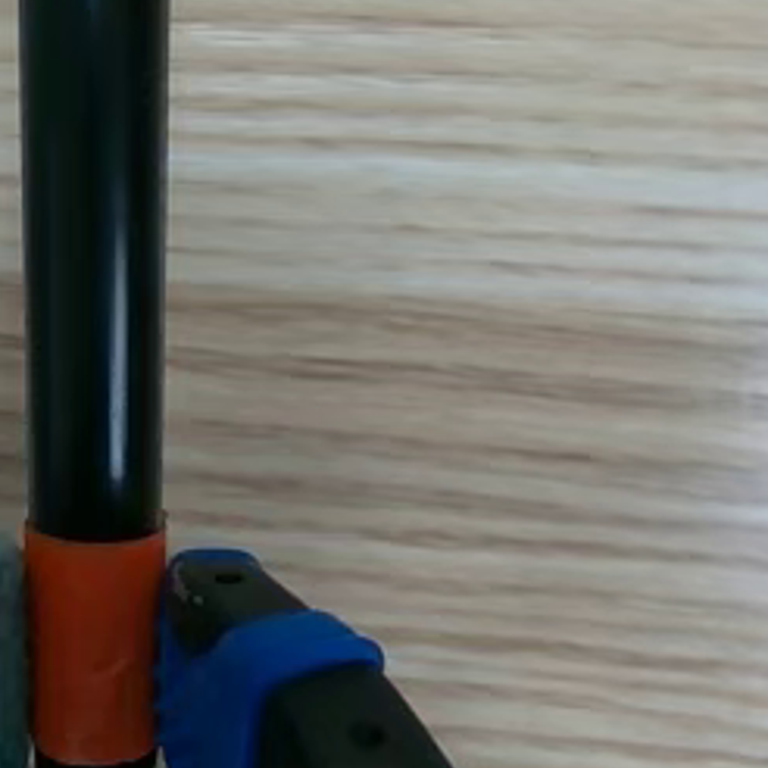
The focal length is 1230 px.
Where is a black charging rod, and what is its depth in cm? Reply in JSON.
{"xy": [88, 216], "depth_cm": 9.4}
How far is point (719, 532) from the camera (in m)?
0.14
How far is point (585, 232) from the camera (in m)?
0.13
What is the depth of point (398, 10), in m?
0.12
